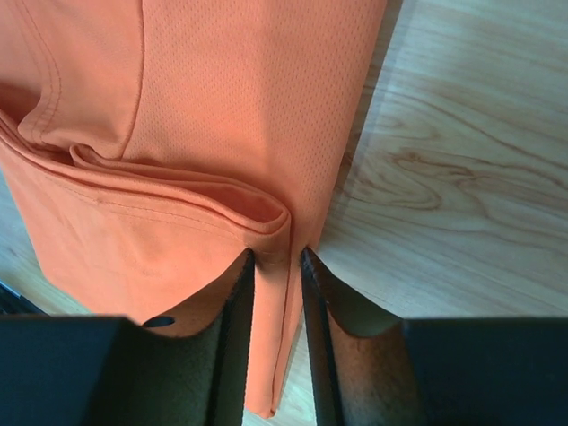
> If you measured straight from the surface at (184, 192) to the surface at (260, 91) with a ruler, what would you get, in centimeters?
Approx. 5.5 cm
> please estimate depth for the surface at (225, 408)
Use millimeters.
Approx. 75 mm
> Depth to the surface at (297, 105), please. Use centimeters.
Approx. 11.3 cm
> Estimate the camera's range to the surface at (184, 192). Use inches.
Approx. 5.7 in
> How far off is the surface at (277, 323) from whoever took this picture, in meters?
Approx. 0.175 m
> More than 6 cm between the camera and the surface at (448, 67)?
Yes
